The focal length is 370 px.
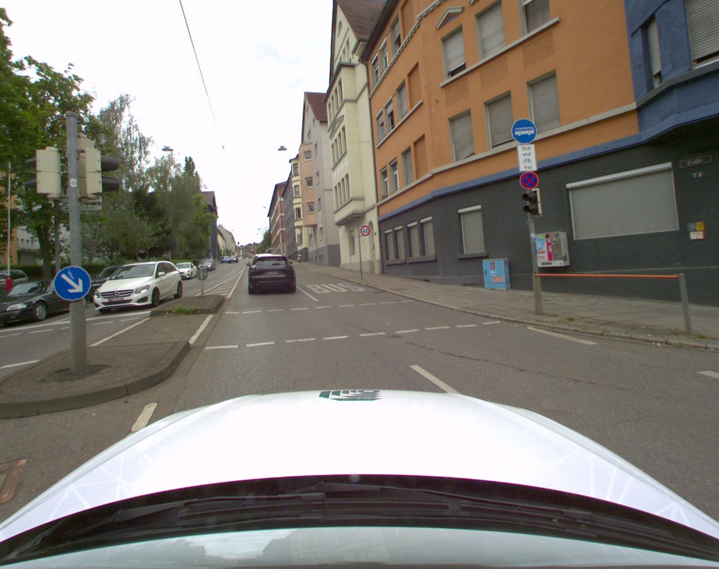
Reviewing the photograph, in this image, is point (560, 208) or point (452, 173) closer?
point (560, 208)

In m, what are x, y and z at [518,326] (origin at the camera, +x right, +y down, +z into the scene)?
(3.20, 0.82, 7.76)

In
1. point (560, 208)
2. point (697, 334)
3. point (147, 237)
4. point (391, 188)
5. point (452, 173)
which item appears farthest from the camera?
point (147, 237)

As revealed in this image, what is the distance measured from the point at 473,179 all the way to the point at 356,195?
460 inches

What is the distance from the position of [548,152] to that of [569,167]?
0.84m

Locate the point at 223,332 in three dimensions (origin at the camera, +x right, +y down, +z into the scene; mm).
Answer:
(-2791, 960, 7601)

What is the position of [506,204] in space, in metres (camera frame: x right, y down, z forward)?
(5.06, -2.75, 12.85)

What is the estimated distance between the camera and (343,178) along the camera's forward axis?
2615 cm

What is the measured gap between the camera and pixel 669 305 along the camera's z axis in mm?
9095

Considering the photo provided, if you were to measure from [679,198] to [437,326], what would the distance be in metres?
7.03

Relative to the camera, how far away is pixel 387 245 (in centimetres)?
2176

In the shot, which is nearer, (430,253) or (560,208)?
(560,208)

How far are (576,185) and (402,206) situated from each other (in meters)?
9.00

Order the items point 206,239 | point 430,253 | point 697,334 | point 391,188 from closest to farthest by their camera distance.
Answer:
point 697,334
point 430,253
point 391,188
point 206,239

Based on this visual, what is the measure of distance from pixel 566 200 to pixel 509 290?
10.7 feet

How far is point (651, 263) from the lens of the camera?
986 centimetres

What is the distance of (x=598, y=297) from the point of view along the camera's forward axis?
10.8 metres

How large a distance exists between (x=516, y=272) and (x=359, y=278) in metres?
9.59

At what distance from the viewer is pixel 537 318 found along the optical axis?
26.8ft

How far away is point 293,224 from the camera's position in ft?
207

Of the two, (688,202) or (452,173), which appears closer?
(688,202)

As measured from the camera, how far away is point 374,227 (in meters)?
23.0

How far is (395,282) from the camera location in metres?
17.4
